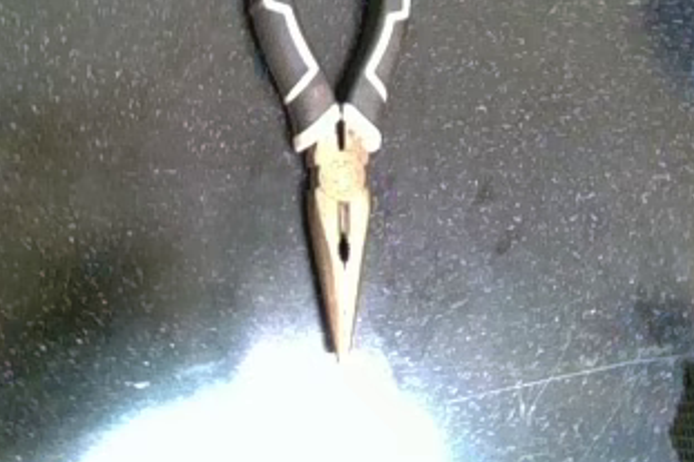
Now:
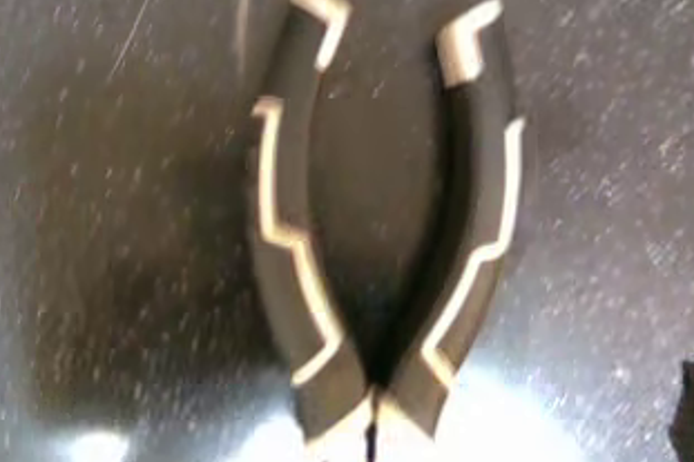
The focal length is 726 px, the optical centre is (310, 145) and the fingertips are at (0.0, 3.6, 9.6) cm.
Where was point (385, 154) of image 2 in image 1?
out of view
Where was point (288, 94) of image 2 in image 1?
out of view
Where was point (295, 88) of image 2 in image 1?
out of view
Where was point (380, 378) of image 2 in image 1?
[342, 98]
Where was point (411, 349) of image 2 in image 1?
[358, 73]
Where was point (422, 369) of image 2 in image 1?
[366, 84]
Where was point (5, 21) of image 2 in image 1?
out of view
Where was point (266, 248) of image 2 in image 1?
[267, 12]
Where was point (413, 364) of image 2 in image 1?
[361, 81]
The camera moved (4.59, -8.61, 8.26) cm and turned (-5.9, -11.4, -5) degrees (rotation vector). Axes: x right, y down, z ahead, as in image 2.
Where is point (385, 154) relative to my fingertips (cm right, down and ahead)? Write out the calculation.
Same point in image 1: out of view, so can't triangulate
Depth ≈ 16.3 cm
Right of the camera = (x - centre x) · depth / focal length = (385 - 310) · 16.3 / 726 = 1.7 cm
Down from the camera = (y - centre y) · depth / focal length = (154 - 145) · 16.3 / 726 = 0.2 cm
Offset = (right, down, depth) - fingertips = (1.7, 0.2, 16.3) - (0.0, 3.6, 9.6) = (1.7, -3.4, 6.7) cm
Between the fingers? no
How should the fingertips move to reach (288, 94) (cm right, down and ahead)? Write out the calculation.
Same point in image 1: out of view, so can't triangulate
Depth ≈ 14.6 cm
Right of the camera = (x - centre x) · depth / focal length = (288 - 310) · 14.6 / 726 = -0.4 cm
Down from the camera = (y - centre y) · depth / focal length = (94 - 145) · 14.6 / 726 = -1.0 cm
Offset = (right, down, depth) - fingertips = (-0.4, -1.0, 14.6) - (0.0, 3.6, 9.6) = (-0.4, -4.6, 5.0) cm
Between the fingers? no
